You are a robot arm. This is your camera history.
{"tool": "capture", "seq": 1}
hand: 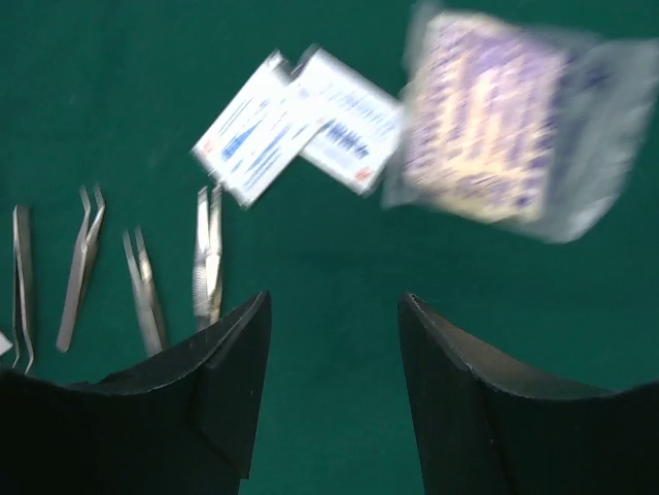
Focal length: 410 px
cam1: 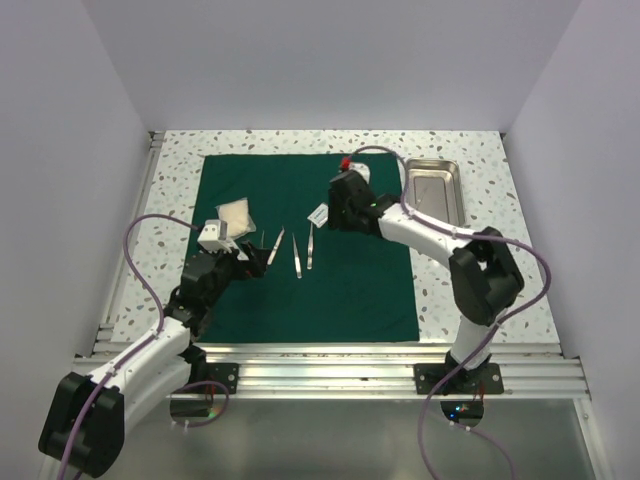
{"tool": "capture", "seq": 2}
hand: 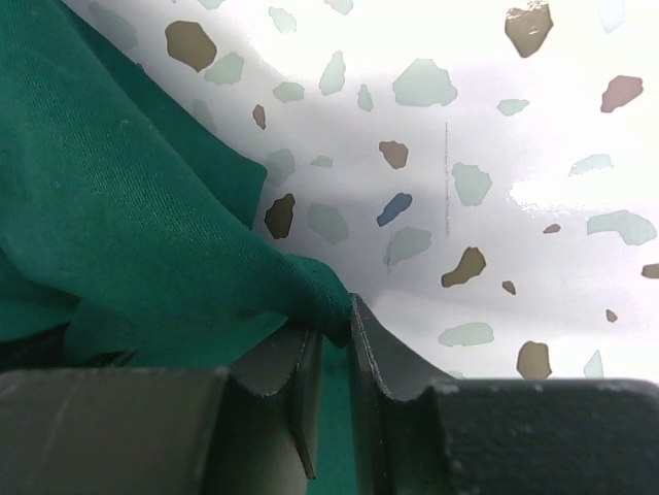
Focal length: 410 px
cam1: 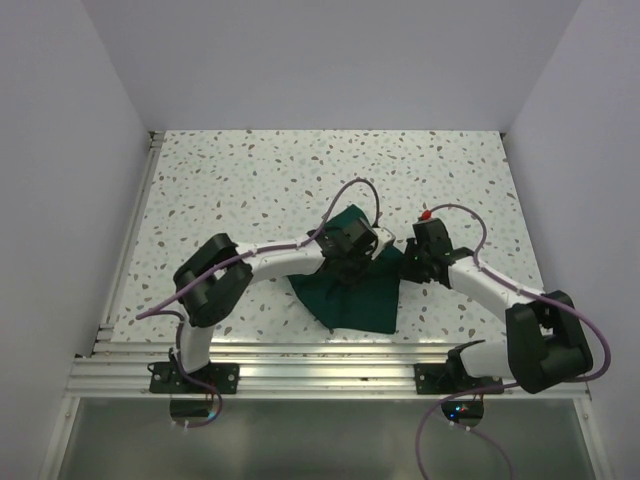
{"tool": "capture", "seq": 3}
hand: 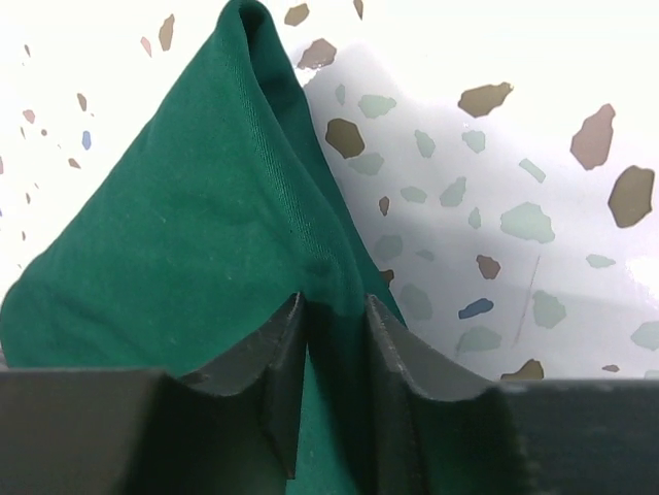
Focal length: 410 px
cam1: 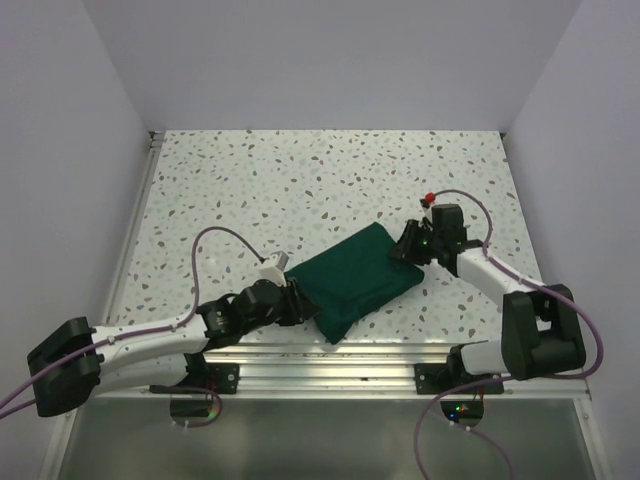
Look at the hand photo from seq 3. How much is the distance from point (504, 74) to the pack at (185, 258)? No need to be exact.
153 millimetres.
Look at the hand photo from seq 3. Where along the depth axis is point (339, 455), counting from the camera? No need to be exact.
143 millimetres.
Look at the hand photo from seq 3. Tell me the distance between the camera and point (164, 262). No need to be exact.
196 millimetres.
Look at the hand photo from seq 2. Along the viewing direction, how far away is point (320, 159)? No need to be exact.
148 millimetres.
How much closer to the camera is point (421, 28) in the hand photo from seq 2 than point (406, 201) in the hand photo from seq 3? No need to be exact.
55 millimetres.
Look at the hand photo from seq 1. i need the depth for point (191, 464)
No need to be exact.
70 millimetres.
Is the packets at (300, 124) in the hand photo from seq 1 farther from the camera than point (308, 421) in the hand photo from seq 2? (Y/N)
Y.
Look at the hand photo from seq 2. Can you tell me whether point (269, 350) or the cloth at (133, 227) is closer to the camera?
Point (269, 350).
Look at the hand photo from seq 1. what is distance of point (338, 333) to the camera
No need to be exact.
242 millimetres.
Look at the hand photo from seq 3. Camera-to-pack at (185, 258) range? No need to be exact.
188 millimetres.
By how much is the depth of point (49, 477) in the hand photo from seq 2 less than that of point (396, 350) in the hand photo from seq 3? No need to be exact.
62 millimetres.
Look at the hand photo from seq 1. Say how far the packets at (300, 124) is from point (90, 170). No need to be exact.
140 millimetres.
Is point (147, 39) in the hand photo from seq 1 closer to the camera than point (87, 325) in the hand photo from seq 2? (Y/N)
N.
